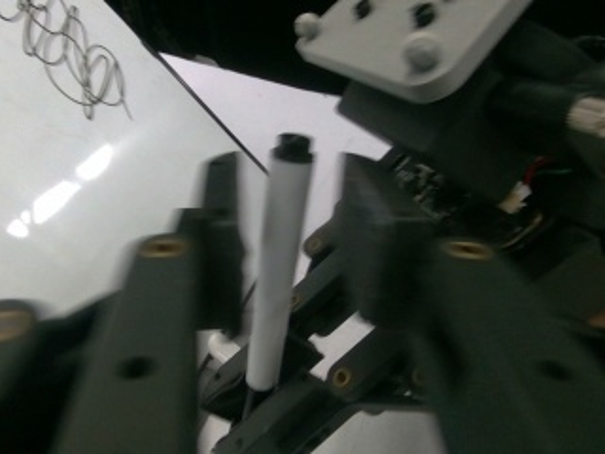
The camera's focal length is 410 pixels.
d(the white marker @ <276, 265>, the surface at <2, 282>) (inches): 5.2
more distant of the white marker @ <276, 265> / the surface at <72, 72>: surface at <72, 72>
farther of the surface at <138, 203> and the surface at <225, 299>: surface at <138, 203>
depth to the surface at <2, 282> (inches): 6.4
